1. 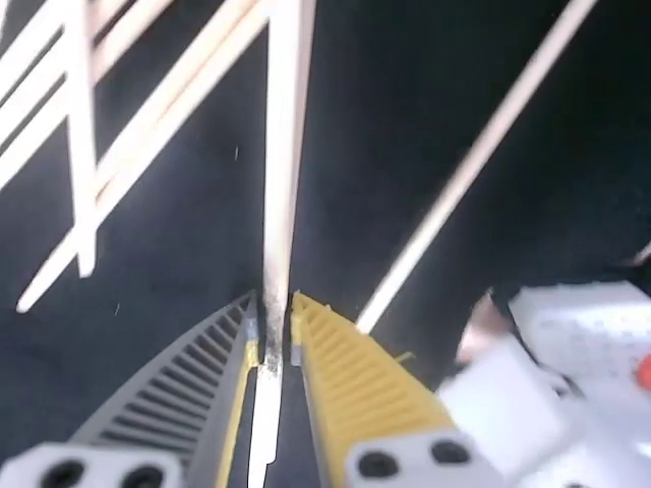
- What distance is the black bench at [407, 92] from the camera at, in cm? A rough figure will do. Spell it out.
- fifteen centimetres
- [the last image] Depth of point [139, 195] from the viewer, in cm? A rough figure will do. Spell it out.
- sixteen centimetres
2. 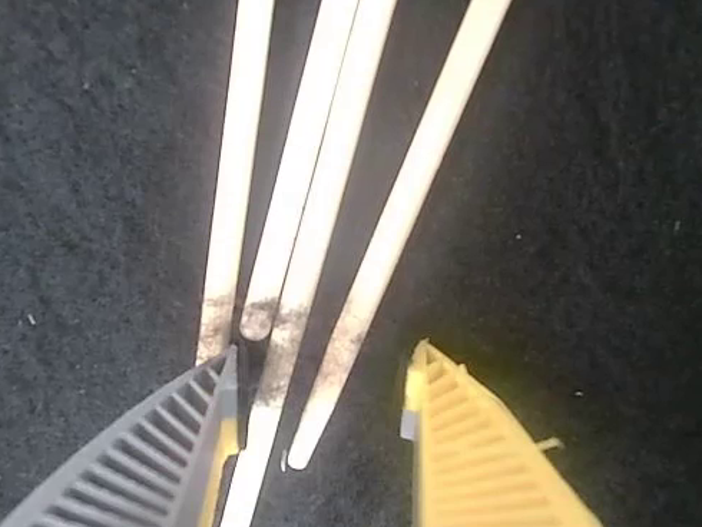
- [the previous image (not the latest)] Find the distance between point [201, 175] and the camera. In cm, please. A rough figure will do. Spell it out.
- sixteen centimetres
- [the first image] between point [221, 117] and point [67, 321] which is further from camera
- point [67, 321]
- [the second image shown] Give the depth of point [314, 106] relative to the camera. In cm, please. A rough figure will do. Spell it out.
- twelve centimetres
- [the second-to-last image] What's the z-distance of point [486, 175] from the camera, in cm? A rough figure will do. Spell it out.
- seventeen centimetres
